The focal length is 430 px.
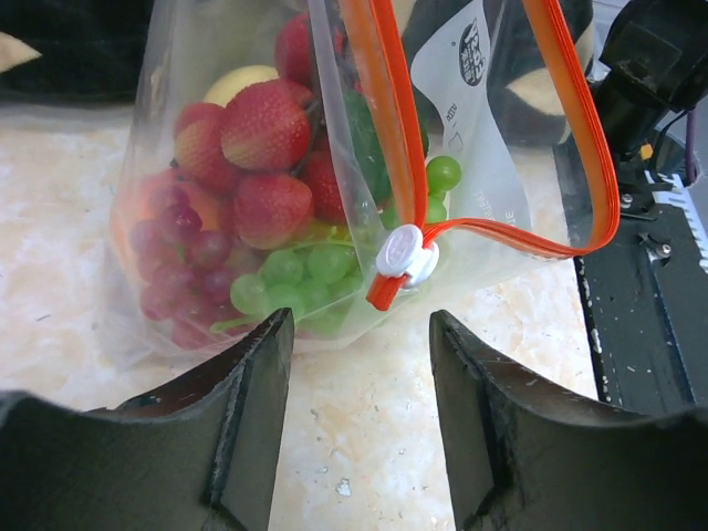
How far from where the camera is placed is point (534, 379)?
8.8 centimetres

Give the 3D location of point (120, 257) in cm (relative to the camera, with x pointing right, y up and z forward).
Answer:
(-16.2, 0.6, 28.9)

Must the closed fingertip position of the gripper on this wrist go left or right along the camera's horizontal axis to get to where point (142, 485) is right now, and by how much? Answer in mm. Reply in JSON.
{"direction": "left", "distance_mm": 28}

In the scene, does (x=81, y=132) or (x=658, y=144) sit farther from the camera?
(x=658, y=144)

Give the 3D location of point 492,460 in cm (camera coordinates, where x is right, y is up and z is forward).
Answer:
(2.3, -3.3, 7.3)

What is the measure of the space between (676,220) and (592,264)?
11.2 centimetres

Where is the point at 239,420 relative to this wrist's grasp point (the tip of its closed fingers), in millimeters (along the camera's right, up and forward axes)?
(-24, -10, -67)

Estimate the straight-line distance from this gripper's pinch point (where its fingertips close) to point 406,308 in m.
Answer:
0.156

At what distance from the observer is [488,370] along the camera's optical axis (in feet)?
0.302

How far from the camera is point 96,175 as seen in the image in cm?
32.2

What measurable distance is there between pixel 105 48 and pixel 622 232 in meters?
0.435

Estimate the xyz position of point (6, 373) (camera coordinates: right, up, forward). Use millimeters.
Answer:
(-199, -60, 241)

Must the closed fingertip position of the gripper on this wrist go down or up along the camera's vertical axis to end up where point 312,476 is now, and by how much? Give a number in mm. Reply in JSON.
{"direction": "down", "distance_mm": 97}

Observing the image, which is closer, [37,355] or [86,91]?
[37,355]

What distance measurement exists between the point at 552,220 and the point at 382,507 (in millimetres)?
266

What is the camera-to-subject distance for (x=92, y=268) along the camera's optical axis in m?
0.282

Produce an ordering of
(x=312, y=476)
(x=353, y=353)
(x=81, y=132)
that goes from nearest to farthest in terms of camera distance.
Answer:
(x=312, y=476), (x=353, y=353), (x=81, y=132)

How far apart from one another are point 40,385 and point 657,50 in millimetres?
467

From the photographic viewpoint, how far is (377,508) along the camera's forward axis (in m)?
0.234

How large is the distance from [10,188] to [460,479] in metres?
0.357

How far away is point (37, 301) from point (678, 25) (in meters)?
0.471

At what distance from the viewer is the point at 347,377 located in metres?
0.270

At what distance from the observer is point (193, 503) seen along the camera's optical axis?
0.218 feet

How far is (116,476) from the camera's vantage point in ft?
0.158

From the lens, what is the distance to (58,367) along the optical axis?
0.246m

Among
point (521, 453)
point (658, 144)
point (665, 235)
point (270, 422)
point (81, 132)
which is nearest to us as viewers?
point (521, 453)

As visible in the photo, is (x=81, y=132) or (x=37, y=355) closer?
(x=37, y=355)
